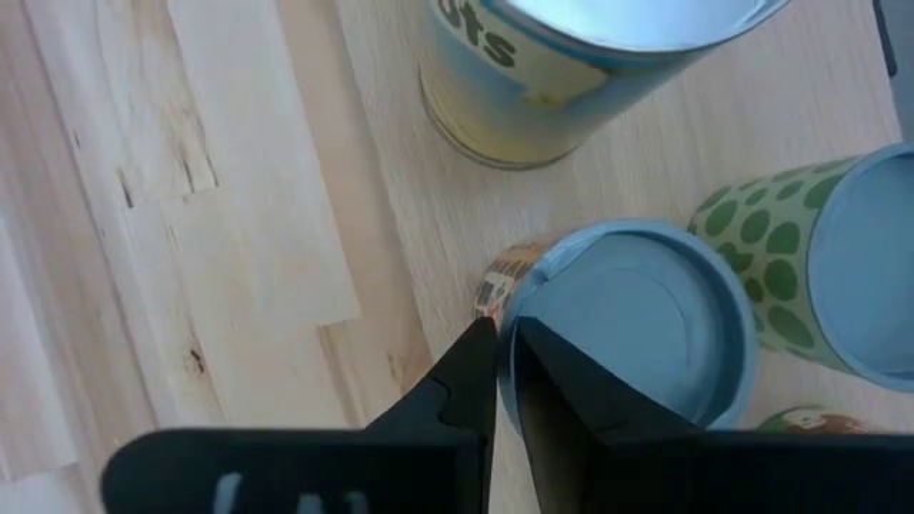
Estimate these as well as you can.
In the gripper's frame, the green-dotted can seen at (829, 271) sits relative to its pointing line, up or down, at 0.01 m up.
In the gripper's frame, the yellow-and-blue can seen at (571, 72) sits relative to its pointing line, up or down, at 0.06 m up.
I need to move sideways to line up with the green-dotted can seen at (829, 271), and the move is 0.08 m right.
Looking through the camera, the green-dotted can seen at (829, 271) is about 0.12 m away.
